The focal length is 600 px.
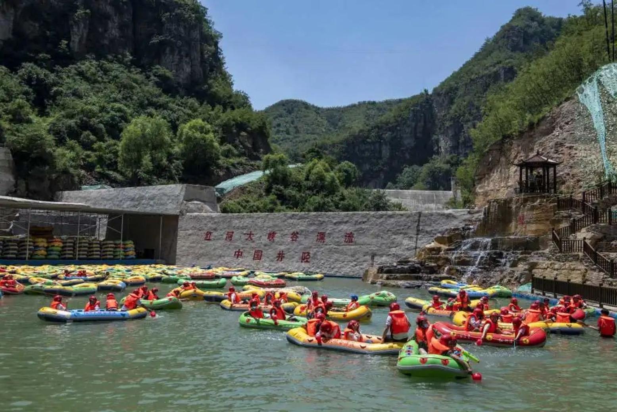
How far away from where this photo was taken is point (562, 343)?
48.8 feet

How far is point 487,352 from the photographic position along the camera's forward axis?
13680 mm

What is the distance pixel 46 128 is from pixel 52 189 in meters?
9.17

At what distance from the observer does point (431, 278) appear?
27.2m

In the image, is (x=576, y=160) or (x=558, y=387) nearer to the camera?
(x=558, y=387)

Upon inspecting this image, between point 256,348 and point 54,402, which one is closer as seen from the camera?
point 54,402

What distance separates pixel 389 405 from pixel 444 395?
48.7 inches

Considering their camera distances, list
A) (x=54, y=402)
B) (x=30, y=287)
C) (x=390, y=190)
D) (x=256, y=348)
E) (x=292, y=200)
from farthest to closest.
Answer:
(x=390, y=190)
(x=292, y=200)
(x=30, y=287)
(x=256, y=348)
(x=54, y=402)

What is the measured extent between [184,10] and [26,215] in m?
47.4

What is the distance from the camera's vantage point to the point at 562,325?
15867mm

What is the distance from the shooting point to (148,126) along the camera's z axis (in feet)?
189

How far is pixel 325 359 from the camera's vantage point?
500 inches

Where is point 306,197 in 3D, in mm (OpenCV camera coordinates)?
(-183, -767, 55156)

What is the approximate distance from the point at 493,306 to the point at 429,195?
46.1 metres

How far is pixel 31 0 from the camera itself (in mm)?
69562

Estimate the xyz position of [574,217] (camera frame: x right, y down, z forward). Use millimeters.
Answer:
(11238, 503, 25344)

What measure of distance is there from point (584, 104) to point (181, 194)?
80.9 ft

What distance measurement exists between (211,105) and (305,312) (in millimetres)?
64666

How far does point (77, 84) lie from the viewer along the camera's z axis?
222ft

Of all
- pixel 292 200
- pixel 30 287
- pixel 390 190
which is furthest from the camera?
pixel 390 190

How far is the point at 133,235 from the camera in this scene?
135 ft

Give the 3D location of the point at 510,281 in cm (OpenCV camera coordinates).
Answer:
(840, 313, 2489)

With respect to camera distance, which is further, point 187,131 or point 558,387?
point 187,131
